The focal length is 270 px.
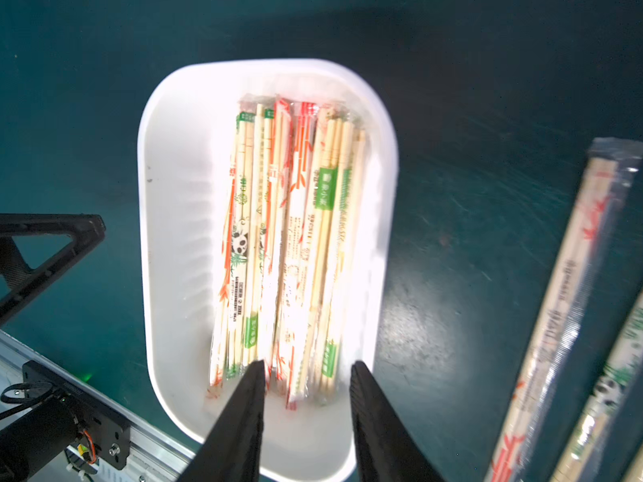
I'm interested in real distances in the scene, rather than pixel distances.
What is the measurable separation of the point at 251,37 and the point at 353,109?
10.4 cm

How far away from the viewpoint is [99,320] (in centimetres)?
30.4

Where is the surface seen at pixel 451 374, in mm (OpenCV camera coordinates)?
(92, 90, 207)

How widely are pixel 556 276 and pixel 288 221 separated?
170 mm

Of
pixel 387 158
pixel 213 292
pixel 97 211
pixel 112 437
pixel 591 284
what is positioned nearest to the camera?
pixel 387 158

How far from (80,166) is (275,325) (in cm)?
26.6

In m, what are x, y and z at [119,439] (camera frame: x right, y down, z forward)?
(-0.250, 0.228, 0.322)

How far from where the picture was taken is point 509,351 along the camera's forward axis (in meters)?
0.19

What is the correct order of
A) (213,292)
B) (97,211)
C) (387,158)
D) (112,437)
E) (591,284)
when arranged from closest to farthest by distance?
(387,158)
(591,284)
(213,292)
(97,211)
(112,437)

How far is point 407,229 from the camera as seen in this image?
0.640ft

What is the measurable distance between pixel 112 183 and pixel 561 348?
0.39 m

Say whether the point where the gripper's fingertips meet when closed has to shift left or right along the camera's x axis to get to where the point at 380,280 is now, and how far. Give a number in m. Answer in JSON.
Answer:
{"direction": "right", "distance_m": 0.037}

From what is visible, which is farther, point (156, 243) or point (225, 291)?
point (225, 291)

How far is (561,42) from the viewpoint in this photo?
0.510ft

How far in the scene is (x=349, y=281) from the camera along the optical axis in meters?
0.21

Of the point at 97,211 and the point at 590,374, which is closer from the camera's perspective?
the point at 590,374

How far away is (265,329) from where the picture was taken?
0.22 meters

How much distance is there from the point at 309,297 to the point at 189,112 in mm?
149

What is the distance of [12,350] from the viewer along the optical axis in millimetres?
372

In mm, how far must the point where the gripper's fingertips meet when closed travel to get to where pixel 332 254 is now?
107

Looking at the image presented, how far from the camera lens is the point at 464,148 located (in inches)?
6.96

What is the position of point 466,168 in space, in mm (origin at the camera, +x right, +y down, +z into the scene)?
(91, -43, 179)

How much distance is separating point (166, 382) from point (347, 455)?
142 millimetres

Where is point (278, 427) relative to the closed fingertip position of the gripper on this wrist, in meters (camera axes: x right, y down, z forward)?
(-0.027, 0.086, 0.114)

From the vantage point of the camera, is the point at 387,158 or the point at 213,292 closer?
the point at 387,158

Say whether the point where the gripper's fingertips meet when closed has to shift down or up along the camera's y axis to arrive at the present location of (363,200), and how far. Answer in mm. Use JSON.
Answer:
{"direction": "up", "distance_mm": 74}

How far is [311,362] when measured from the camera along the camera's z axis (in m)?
0.21
